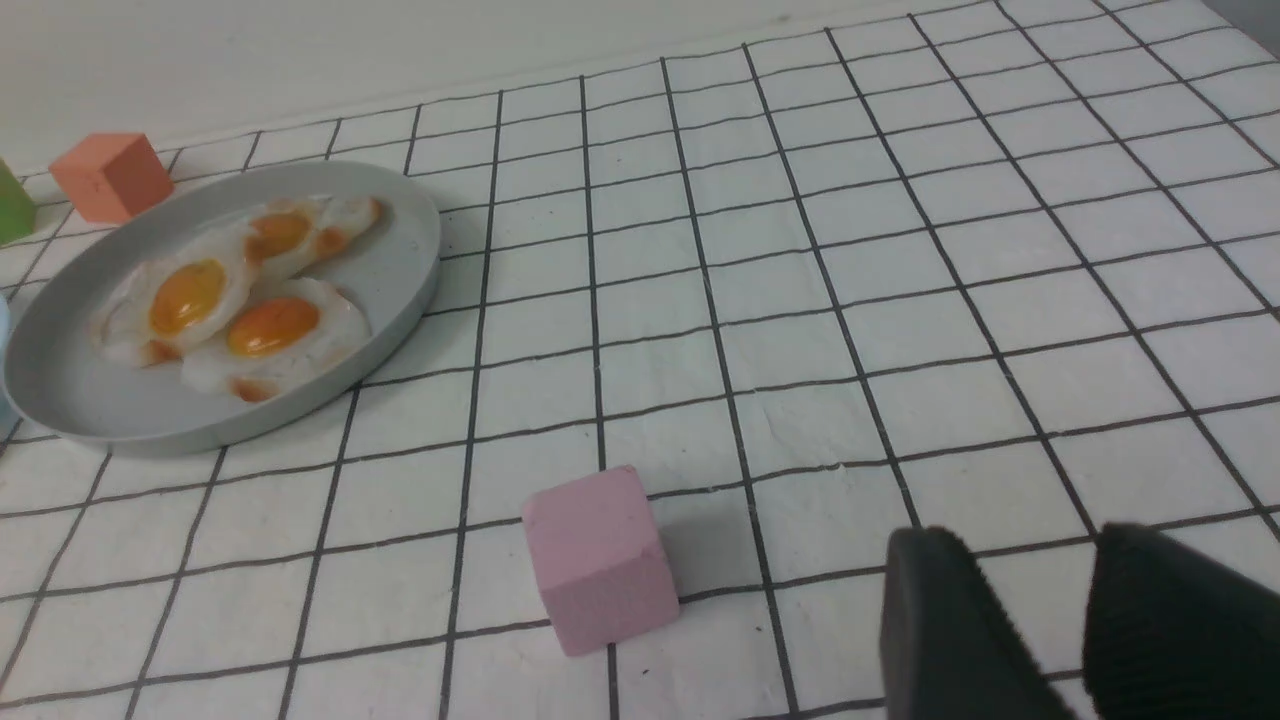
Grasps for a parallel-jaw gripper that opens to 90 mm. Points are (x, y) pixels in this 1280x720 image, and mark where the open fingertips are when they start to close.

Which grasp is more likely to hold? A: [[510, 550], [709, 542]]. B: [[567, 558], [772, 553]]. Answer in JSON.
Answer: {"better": "A", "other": "finger_hits_object"}

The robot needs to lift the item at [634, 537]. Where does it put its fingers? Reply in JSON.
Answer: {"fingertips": [[512, 608], [700, 548]]}

